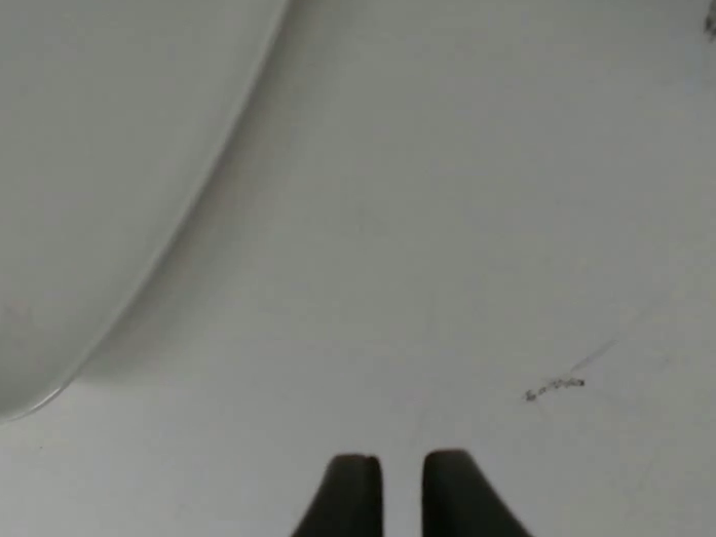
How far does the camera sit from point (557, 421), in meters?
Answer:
0.257 meters
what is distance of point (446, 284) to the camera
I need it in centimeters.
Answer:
26.8 centimeters
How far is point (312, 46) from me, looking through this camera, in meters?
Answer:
0.283 meters
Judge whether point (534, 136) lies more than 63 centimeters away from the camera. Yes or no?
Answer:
no
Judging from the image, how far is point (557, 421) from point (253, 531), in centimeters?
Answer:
10.0 centimeters
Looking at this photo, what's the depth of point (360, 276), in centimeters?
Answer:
27.7 centimeters
